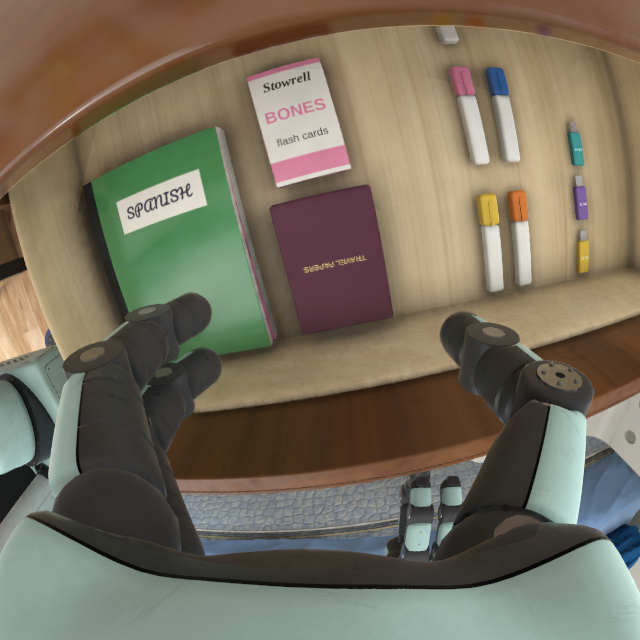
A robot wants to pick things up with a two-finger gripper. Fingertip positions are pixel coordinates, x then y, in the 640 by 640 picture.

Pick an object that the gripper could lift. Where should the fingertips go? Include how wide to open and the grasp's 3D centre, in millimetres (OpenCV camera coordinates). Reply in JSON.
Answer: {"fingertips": [[451, 116], [484, 114]], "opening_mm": 42, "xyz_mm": [161, -222, 270]}

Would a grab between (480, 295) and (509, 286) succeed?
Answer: No

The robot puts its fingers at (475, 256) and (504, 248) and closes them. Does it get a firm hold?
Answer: Yes

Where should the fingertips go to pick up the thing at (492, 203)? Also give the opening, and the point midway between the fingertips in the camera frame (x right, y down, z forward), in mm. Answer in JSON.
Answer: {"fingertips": [[474, 245], [504, 240]], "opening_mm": 42, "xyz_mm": [195, -88, 323]}

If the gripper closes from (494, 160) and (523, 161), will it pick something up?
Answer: No

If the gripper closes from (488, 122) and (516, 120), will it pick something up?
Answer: Yes

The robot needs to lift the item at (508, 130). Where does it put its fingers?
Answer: [[486, 114], [515, 115]]

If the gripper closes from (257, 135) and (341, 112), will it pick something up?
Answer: Yes

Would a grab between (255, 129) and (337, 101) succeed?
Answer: Yes

